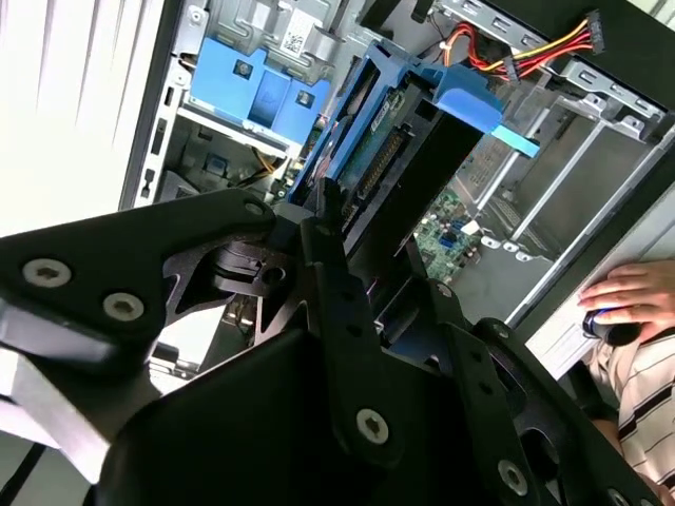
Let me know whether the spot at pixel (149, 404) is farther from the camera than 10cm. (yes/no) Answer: no
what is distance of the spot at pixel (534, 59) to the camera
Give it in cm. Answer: 25.7cm
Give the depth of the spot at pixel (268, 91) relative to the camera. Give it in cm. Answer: 27.0cm
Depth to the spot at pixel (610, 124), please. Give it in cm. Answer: 29.4cm
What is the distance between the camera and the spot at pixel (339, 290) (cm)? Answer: 9.3cm
